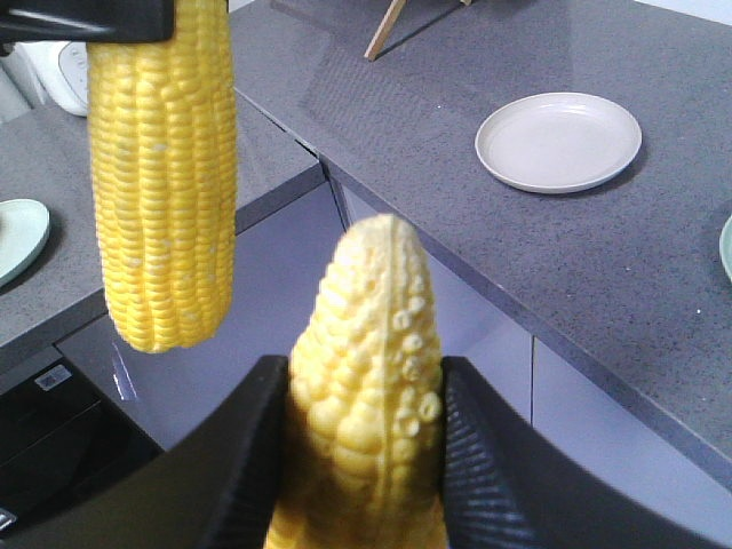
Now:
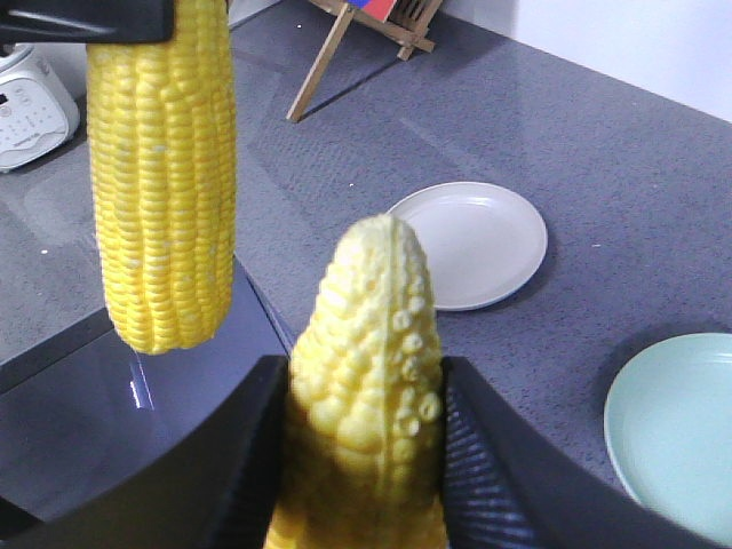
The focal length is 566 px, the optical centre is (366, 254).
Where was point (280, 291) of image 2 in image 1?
[394, 191]
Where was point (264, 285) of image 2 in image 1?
[377, 188]
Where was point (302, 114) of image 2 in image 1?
[379, 53]
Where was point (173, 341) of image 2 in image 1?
moved
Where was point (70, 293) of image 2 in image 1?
hidden
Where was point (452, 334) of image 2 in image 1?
[563, 213]
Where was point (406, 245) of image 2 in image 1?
moved
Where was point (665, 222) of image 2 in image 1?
out of view
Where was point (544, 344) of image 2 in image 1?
[650, 214]
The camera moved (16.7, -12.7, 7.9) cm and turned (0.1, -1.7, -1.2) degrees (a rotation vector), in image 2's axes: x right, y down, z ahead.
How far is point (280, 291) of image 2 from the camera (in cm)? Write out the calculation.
In image 1: (394, 191)
Lens distortion: small
Corrected for the turn = (394, 191) rotated by (-0.1, 1.7, 1.2) degrees = (412, 193)
Shift in x = 412 - 280 = 132 px
Pixels from centre = 412 - 366 = 46 px
Depth = (focal length · move right - pixels from centre · move ahead) / shift = (566 · 16.7 - 46 · 7.9) / 132 = (9452.2 - 363.4) / 132 = 9088.8 / 132 = 68.9 cm
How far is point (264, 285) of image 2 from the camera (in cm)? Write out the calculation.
In image 1: (377, 188)
Lens distortion: small
Corrected for the turn = (377, 188) rotated by (-0.1, 1.7, 1.2) degrees = (395, 189)
Shift in x = 395 - 264 = 131 px
Pixels from centre = 395 - 366 = 29 px
Depth = (focal length · move right - pixels from centre · move ahead) / shift = (566 · 16.7 - 29 · 7.9) / 131 = (9452.2 - 229.1) / 131 = 9223.1 / 131 = 70.4 cm
